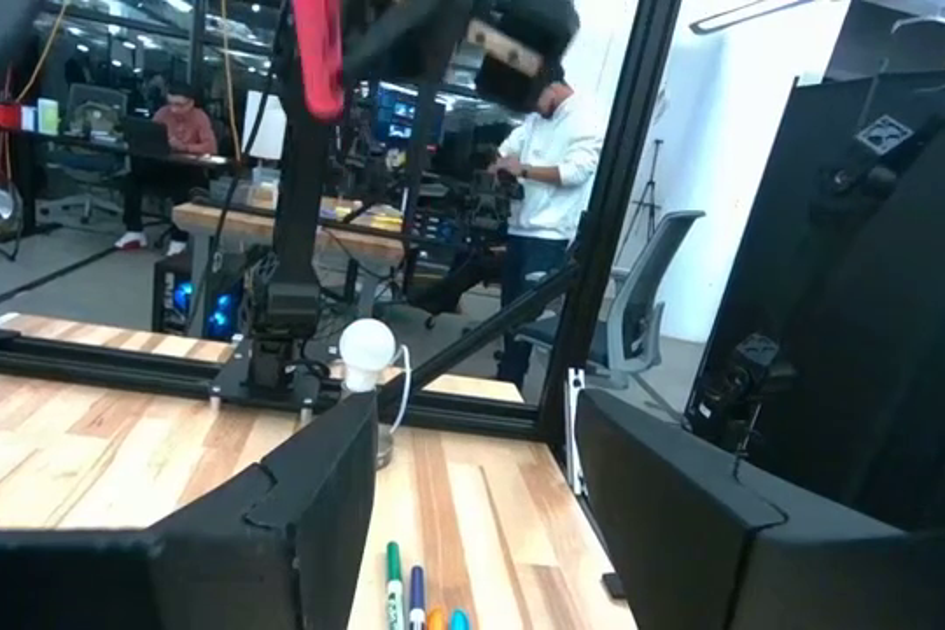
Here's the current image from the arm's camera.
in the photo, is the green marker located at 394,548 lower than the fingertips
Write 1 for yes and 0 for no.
1
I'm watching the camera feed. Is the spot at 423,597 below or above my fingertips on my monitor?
below
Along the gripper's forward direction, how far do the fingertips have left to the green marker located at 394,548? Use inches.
11.2 in
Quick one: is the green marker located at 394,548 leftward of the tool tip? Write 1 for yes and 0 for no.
1
